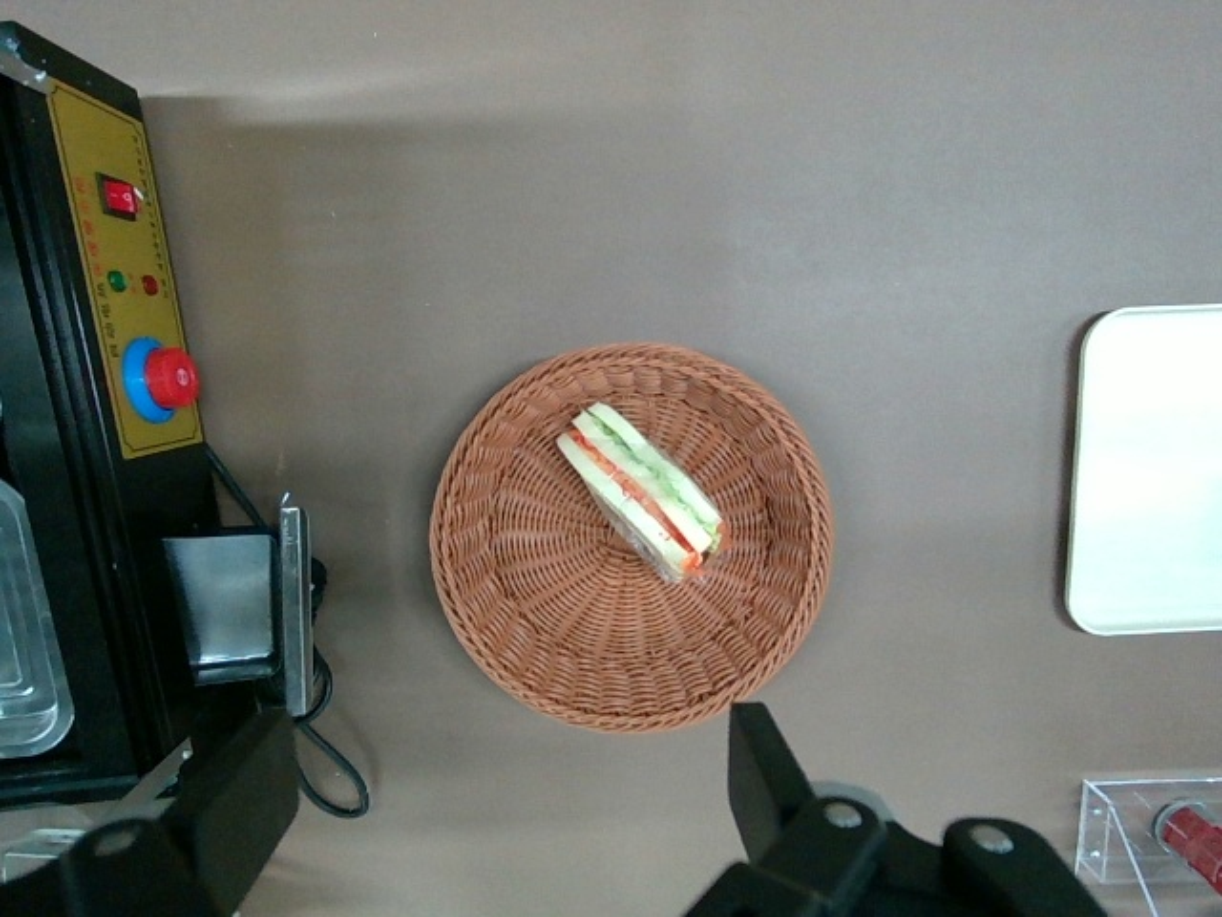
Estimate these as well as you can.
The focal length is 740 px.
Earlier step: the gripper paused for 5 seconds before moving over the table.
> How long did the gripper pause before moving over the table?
5 seconds
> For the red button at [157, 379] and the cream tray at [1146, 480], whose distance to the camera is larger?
the cream tray
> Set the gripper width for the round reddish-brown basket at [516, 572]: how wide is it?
29.4 cm
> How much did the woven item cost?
Can't tell from the photo.
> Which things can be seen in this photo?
Sandwich, wicker basket, white tray, black machine with a gold panel, cable, clear containers, red can, black gripper
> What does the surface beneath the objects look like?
It is a plain, smooth greyish-brown surface.
